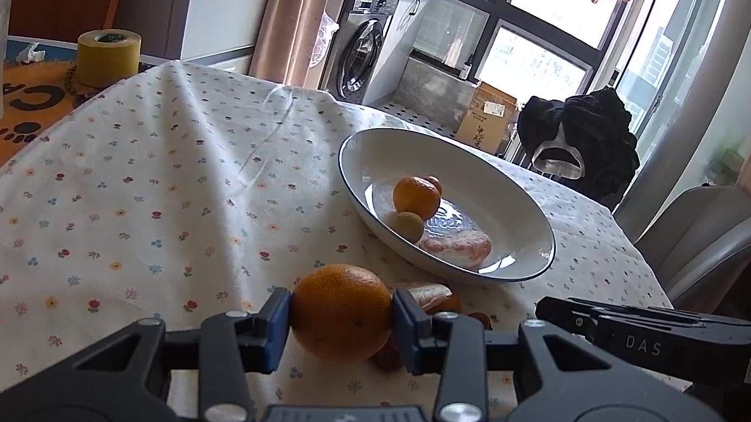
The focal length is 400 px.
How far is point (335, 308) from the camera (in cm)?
13.0
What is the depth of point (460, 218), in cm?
36.8
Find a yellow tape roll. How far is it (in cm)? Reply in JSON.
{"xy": [110, 53], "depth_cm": 36.9}
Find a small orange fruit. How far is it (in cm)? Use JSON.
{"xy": [340, 306], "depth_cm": 13.1}
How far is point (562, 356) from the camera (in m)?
0.080
